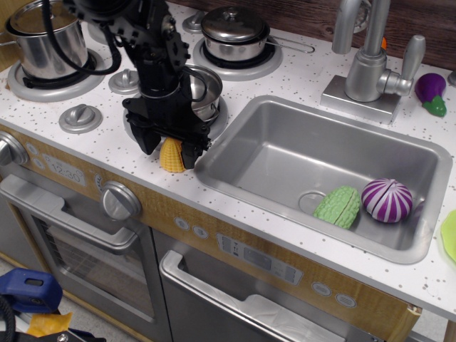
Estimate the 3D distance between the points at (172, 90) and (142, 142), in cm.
9.8
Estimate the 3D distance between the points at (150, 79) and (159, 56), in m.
0.024
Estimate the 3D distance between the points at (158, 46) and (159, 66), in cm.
3.0
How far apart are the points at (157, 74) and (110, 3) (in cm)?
11.6
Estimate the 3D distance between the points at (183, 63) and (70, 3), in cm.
12.4
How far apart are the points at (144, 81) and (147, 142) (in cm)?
10.2
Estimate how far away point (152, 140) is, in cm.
50.0
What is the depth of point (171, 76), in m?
0.403
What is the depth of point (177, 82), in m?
0.414
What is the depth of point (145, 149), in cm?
49.6
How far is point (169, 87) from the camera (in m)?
0.406
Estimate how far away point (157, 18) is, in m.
0.336
